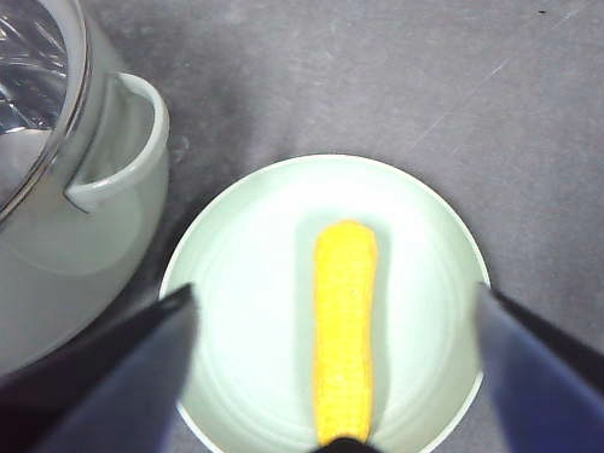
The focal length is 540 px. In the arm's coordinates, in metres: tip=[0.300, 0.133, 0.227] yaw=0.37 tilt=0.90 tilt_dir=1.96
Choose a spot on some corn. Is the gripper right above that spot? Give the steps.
Corn: pixel (342, 326)
Going straight down, the gripper lands at: (343, 412)
Offset right in the image ≈ -0.001 m
Offset up in the image ≈ 0.044 m
Image right, in the arm's axes = (cos(yaw), sin(yaw)) = (cos(0.37), sin(0.37)) = (0.932, 0.362)
Image up, in the arm's axes = (-sin(yaw), cos(yaw)) = (-0.362, 0.932)
Move = offset right × image right + offset up × image up = -0.001 × (0.932, 0.362) + 0.044 × (-0.362, 0.932) = (-0.017, 0.041) m
Goal = tip + move = (0.300, 0.133) + (-0.017, 0.041) = (0.283, 0.174) m
Distance to move = √((-0.017)² + 0.041²) = 0.044 m
Lined up (within 0.02 m)? 0.044 ≥ 0.02, so no
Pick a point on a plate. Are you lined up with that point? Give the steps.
Plate: pixel (244, 303)
Going straight down, the gripper lands at: (343, 412)
Offset right in the image ≈ -0.064 m
Offset up in the image ≈ 0.070 m
Image right, in the arm's axes = (cos(yaw), sin(yaw)) = (cos(0.37), sin(0.37)) = (0.932, 0.362)
Image up, in the arm's axes = (-sin(yaw), cos(yaw)) = (-0.362, 0.932)
Move = offset right × image right + offset up × image up = -0.064 × (0.932, 0.362) + 0.070 × (-0.362, 0.932) = (-0.085, 0.042) m
Goal = tip + move = (0.300, 0.133) + (-0.085, 0.042) = (0.215, 0.175) m
Distance to move = √((-0.085)² + 0.042²) = 0.095 m
Lined up (within 0.02 m)? 0.095 ≥ 0.02, so no
